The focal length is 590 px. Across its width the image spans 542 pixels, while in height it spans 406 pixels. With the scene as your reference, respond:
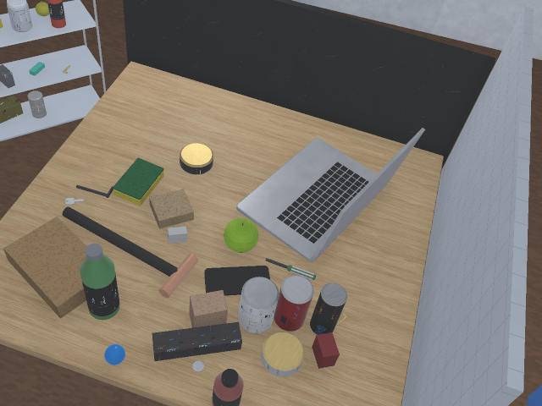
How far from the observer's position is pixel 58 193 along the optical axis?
1396 mm

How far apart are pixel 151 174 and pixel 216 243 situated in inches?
9.53

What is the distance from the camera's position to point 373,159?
1.602 meters

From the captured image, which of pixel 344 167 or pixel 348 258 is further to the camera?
pixel 344 167

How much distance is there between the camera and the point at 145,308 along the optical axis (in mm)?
1230

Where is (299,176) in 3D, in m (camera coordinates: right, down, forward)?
(0.073, -0.069, 1.510)

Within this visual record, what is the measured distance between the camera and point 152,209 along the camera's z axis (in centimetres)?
137.8

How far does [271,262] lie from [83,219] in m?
0.435

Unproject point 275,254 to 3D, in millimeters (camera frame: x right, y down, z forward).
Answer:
(11, 118, 1359)

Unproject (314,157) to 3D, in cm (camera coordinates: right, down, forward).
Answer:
(11.6, -12.0, 156.1)

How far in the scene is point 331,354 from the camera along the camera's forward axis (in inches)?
45.51

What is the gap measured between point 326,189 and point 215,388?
619mm

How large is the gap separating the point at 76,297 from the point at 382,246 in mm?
702

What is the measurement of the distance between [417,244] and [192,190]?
1.859ft

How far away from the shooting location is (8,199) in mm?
2510

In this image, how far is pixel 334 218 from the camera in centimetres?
143.2

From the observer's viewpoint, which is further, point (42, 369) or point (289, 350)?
point (42, 369)

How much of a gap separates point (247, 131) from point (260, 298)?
23.62 inches

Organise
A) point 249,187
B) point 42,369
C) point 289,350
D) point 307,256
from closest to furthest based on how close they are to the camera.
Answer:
point 289,350
point 307,256
point 249,187
point 42,369

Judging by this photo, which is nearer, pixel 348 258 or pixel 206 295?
pixel 206 295

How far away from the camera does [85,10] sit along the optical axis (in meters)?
2.607

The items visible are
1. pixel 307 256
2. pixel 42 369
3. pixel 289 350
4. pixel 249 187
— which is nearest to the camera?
pixel 289 350

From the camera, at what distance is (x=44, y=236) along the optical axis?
1257mm
